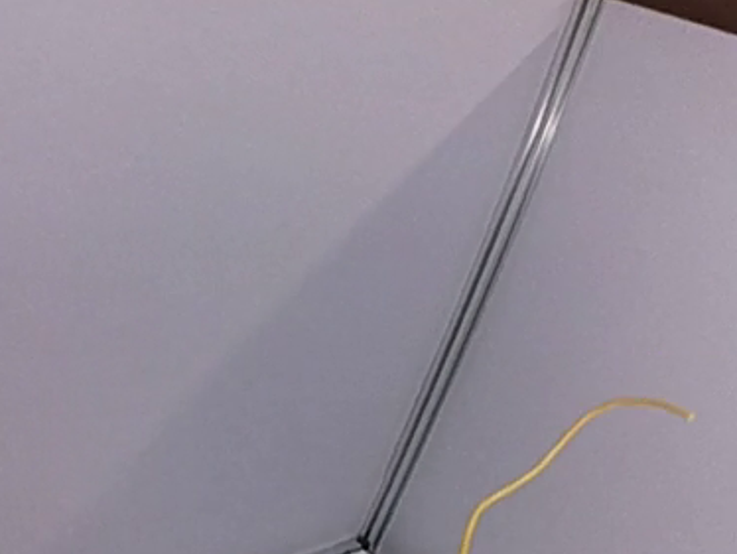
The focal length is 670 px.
* **the surface at (653, 371) depth value:** 805 millimeters
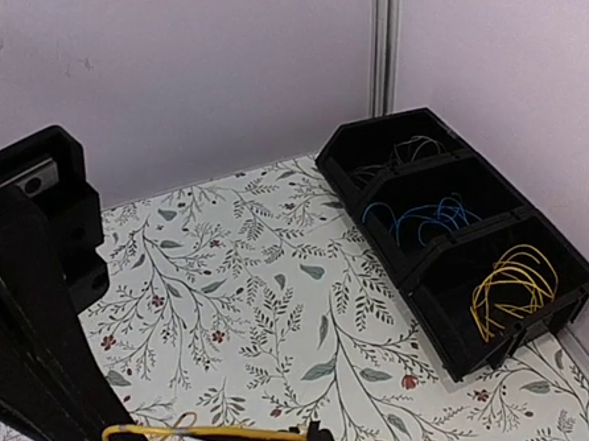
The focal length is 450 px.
* **the surface at (3, 395) depth value:** 83 millimeters
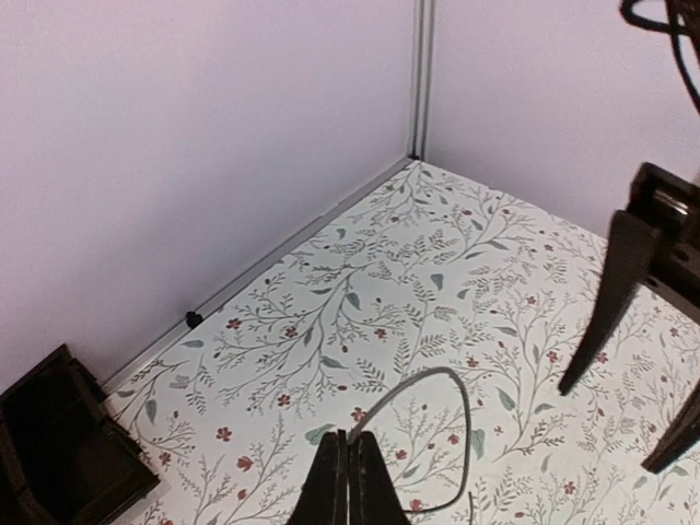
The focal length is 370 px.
* **the surface at (487, 68) depth value:** 587 millimeters
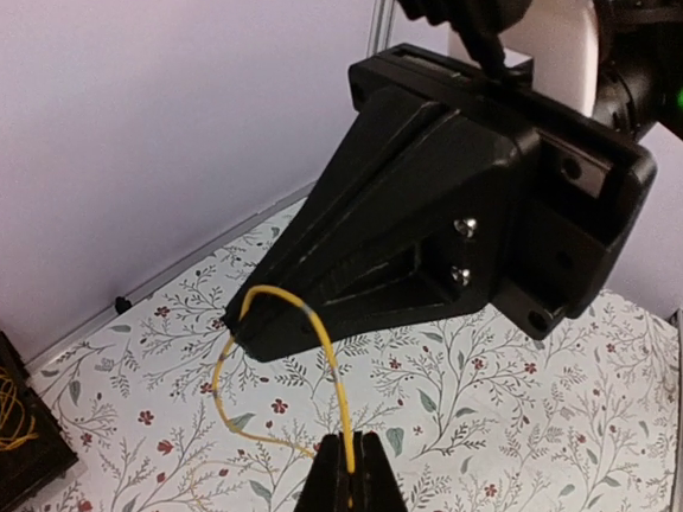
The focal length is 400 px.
* **the surface at (548, 107) depth value:** 94 millimeters
